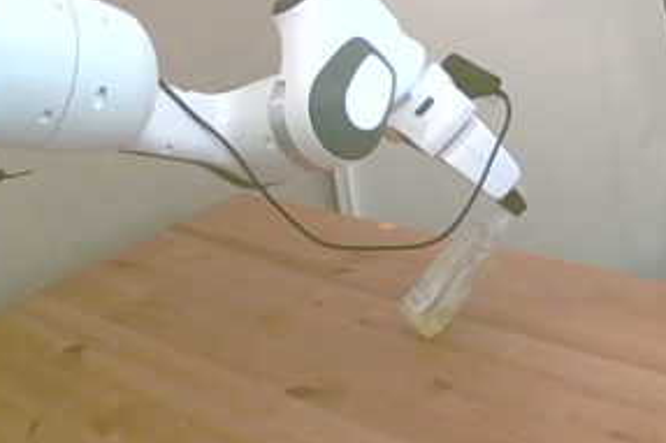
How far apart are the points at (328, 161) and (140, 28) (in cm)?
21.6
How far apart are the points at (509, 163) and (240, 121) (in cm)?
24.4
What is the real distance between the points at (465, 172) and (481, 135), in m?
0.036
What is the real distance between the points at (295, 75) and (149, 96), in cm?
16.8
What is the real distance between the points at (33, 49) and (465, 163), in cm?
40.2
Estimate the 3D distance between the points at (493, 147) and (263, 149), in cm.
20.5
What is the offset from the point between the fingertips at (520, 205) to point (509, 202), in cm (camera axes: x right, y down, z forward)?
-1.5, -0.5, -2.0
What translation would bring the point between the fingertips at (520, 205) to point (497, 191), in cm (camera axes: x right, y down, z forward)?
-4.3, -3.0, -13.8
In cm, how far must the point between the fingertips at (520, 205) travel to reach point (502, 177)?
15.2
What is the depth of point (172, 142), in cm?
75.7
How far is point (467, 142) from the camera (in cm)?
82.0
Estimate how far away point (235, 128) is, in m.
0.805
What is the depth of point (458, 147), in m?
0.821
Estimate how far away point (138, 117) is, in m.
0.620
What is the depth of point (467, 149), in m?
0.820
